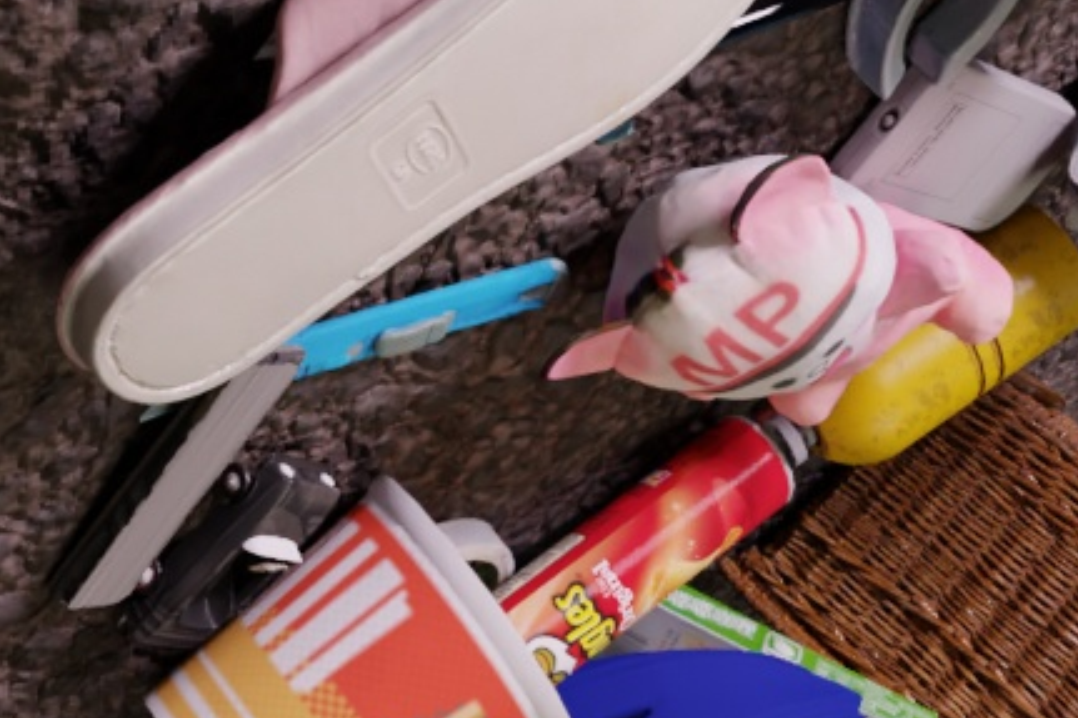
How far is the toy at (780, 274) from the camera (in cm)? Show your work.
Edge pixels: (614, 253), (1003, 328)
Actual span ≈ 15.9 cm
Apparent span = √((1003 - 614)² + (328 - 253)²) = 396 px
Focal length ≈ 2300 px
Distance = focal length × actual span / apparent span = 2300 × 15.9 / 396 = 92.3 cm
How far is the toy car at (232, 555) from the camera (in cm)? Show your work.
Edge pixels: (310, 459), (150, 654)
Actual span ≈ 9.3 cm
Apparent span = √((310 - 150)² + (654 - 459)²) = 252 px
Distance = focal length × actual span / apparent span = 2300 × 9.3 / 252 = 84.9 cm
